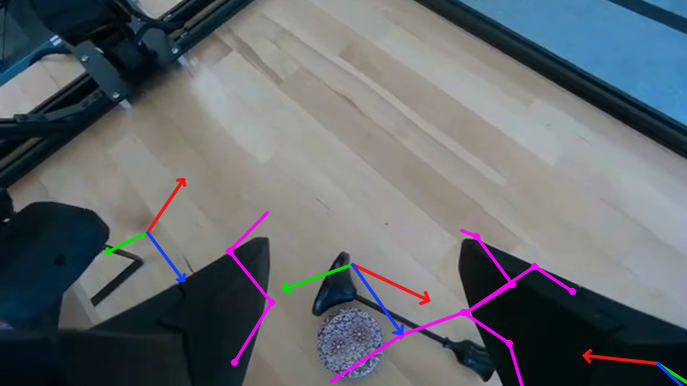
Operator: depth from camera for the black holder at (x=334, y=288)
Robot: 14.1 inches.
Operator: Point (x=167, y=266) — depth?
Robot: 17.4 inches.
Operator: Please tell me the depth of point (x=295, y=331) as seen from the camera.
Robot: 15.6 inches.
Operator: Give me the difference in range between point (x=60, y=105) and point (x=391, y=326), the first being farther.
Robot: 6.1 inches.
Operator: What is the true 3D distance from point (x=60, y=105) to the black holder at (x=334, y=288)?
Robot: 19.9 inches.
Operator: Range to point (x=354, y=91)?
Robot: 20.0 inches.
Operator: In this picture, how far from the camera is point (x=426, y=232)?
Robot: 16.6 inches.
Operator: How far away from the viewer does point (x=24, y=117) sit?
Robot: 19.0 inches.
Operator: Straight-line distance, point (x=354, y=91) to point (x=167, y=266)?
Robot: 12.8 inches.
